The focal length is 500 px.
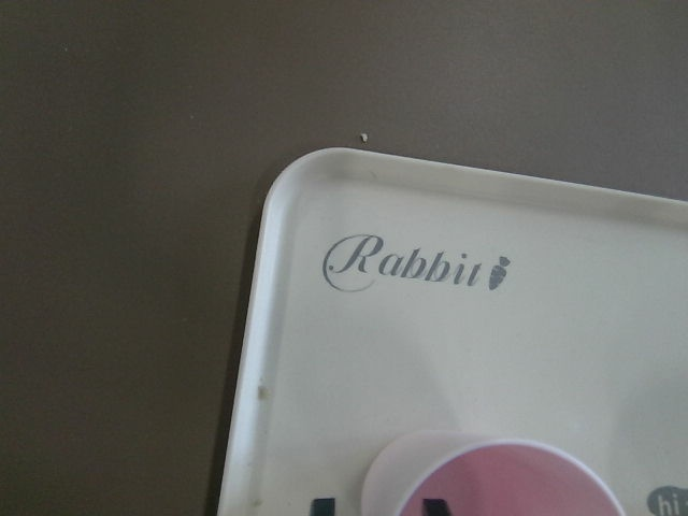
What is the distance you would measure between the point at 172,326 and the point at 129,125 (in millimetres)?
94

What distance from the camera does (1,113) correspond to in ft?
0.73

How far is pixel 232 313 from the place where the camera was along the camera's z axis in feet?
0.72

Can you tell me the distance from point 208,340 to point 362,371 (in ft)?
0.23

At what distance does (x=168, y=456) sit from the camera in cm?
20.5

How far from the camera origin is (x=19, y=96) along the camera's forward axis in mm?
224

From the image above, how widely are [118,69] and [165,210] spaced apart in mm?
71

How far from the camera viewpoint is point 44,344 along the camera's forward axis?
8.16 inches

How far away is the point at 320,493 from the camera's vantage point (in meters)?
0.21

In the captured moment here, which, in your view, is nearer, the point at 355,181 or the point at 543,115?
the point at 355,181

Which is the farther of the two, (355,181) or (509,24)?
(509,24)

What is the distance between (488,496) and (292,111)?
197 millimetres

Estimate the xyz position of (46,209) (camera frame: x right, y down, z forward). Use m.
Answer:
(-0.130, -0.023, 0.217)

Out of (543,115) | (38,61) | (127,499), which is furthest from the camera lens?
(543,115)

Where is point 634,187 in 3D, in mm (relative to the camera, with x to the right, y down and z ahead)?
(148, -38, 255)

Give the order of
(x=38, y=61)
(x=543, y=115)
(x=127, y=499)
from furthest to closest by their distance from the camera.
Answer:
(x=543, y=115)
(x=38, y=61)
(x=127, y=499)

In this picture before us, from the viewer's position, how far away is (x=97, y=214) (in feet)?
0.72

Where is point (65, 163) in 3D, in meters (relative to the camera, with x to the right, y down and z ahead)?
(-0.124, -0.043, 0.221)

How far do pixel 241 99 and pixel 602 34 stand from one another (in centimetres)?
19.6

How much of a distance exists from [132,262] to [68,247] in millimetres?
28

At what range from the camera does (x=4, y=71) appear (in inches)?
8.86

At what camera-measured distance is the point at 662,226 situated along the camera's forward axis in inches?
9.87

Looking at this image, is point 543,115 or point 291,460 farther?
point 543,115
